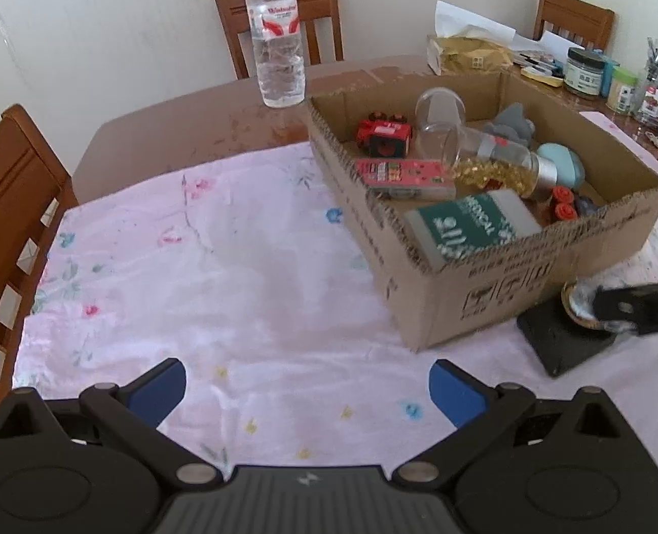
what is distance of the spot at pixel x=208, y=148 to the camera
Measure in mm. 426 mm
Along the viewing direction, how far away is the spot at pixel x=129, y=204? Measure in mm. 351 mm
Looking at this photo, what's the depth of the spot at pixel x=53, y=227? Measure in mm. 352 mm
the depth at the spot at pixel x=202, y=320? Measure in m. 0.246 m
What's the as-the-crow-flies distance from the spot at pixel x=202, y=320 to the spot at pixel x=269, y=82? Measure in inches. 14.1 in
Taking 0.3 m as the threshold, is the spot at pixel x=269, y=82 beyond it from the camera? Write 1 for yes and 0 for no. 1
